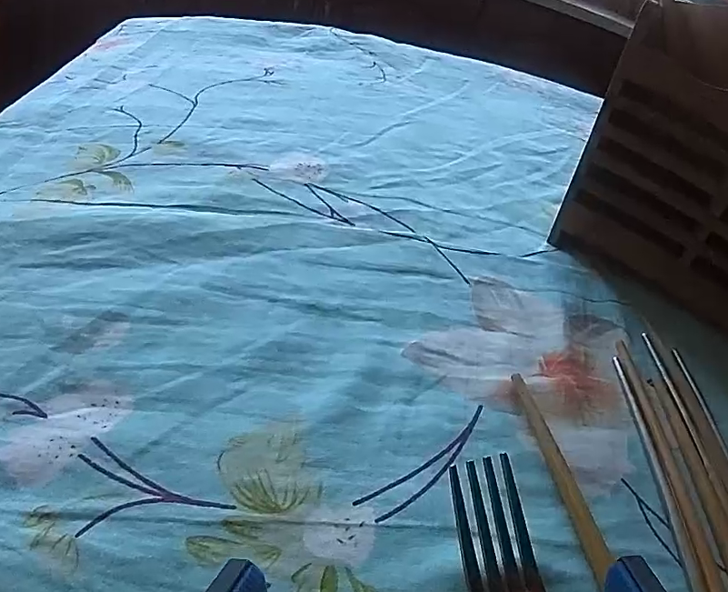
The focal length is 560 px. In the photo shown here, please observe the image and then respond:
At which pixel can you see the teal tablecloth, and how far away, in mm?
(113, 294), 194 mm

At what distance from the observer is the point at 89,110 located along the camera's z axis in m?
0.319

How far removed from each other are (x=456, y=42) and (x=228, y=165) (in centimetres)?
107.0

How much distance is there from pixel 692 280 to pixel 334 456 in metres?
0.204

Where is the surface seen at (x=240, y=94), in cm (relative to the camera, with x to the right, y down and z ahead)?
(-8.6, -14.2, 36.5)

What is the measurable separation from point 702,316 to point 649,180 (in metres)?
0.079

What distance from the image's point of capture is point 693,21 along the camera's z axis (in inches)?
9.27

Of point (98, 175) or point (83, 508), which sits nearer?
point (83, 508)

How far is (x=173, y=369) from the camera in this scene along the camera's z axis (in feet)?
0.565

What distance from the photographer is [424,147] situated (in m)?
0.340

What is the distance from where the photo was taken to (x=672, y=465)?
6.90 inches

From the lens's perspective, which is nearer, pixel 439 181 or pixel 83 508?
pixel 83 508

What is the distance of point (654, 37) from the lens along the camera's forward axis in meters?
0.215

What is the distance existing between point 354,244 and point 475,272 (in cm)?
5.4

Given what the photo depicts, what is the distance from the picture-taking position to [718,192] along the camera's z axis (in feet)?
0.730

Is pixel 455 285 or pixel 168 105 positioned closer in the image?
pixel 455 285

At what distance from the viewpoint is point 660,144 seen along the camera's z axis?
0.754 ft

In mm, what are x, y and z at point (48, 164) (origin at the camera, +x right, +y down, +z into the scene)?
(-168, -78, 263)
